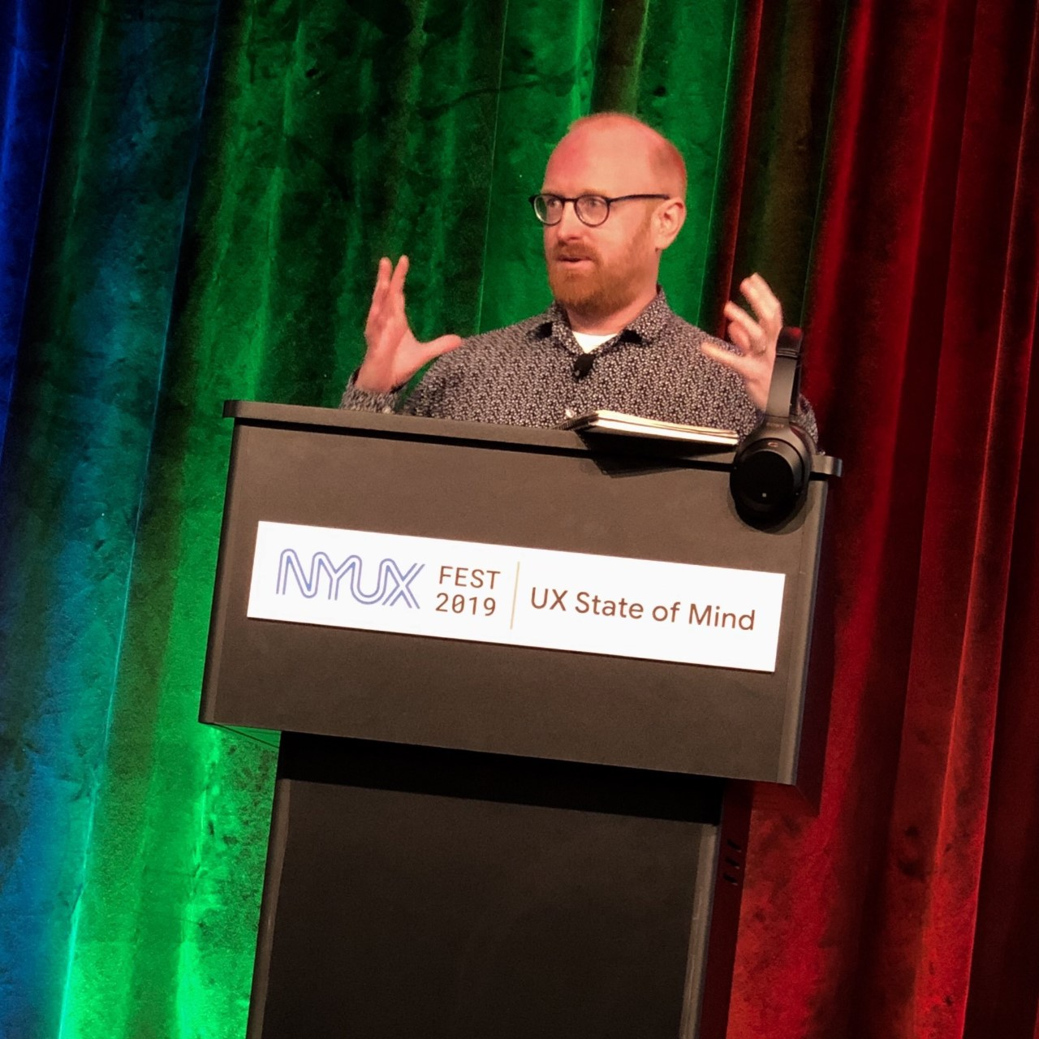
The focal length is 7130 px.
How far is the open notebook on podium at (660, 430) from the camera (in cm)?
683.4
